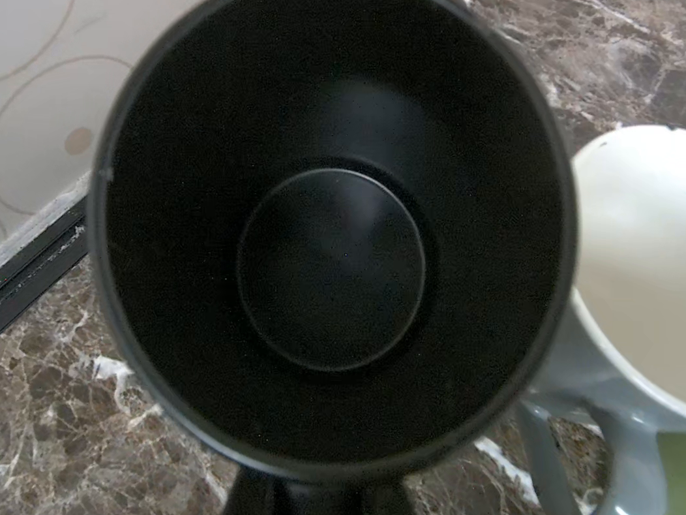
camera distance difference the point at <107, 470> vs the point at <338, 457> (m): 0.121
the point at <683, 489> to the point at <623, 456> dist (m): 0.071
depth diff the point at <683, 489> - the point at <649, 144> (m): 0.028
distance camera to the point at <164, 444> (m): 0.191
